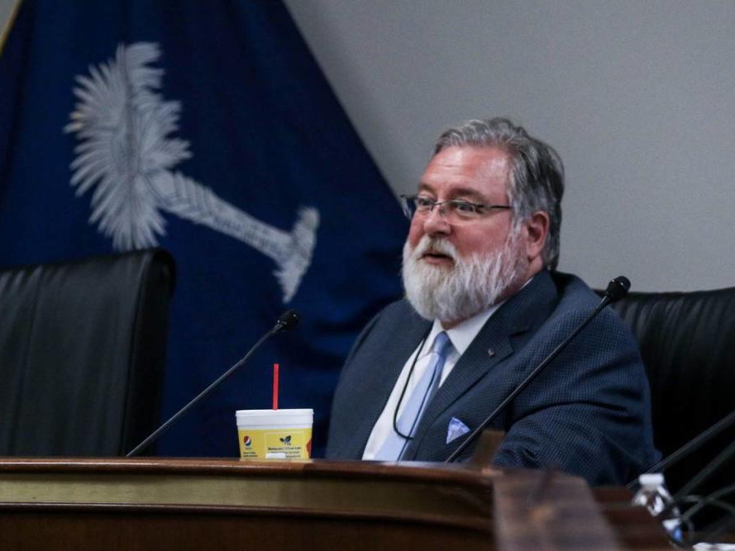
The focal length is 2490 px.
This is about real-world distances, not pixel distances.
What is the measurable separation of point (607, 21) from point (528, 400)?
6.49 feet

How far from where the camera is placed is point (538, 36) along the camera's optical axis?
6747 millimetres

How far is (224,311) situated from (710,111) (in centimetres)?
151

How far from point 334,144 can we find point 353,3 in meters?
0.52

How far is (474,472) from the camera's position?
8.94 ft

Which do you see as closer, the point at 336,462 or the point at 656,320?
the point at 336,462

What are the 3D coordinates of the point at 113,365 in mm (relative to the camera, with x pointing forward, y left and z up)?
(5511, 562, -200)

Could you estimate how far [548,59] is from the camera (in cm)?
671

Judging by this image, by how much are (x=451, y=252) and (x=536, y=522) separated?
12.0 ft

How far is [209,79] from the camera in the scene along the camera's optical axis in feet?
22.9

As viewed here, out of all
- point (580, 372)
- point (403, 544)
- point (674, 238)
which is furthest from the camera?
point (674, 238)

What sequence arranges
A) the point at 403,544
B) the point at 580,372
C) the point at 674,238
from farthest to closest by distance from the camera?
the point at 674,238, the point at 580,372, the point at 403,544

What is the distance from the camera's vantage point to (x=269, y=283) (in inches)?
274

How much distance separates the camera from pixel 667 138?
6392 millimetres

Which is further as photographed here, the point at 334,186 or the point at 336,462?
the point at 334,186

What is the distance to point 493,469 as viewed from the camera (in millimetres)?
2821

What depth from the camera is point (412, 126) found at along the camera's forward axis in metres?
7.09

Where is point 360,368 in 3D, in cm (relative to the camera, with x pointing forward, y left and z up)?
(586, 2, -22)

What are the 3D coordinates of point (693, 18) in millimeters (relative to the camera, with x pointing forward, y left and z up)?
(6338, -830, 655)

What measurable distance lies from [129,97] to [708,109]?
1.71m

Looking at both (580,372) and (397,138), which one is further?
(397,138)

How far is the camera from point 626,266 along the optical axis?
6537 mm

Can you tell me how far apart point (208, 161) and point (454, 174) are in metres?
1.53
